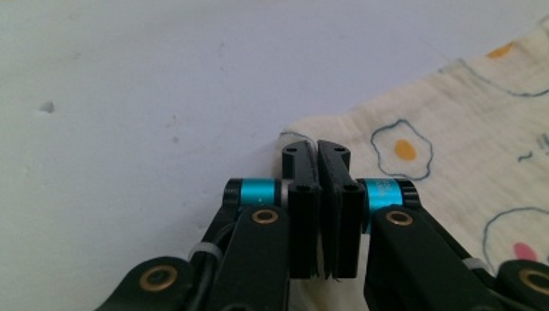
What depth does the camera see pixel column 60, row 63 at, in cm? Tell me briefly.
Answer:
15.0 centimetres or so.
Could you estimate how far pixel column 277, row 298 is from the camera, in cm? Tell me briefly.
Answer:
The depth is 4.9 centimetres.
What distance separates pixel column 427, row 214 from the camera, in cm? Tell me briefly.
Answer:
I'd estimate 7.7 centimetres.
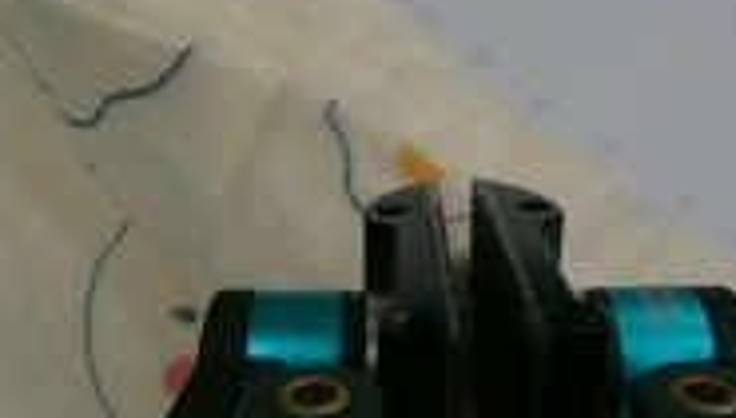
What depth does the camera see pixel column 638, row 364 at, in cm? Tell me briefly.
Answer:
8.0 centimetres or so.
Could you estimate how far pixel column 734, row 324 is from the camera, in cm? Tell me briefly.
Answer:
The depth is 8.2 centimetres.
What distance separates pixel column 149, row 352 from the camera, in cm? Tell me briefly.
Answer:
I'd estimate 15.9 centimetres.
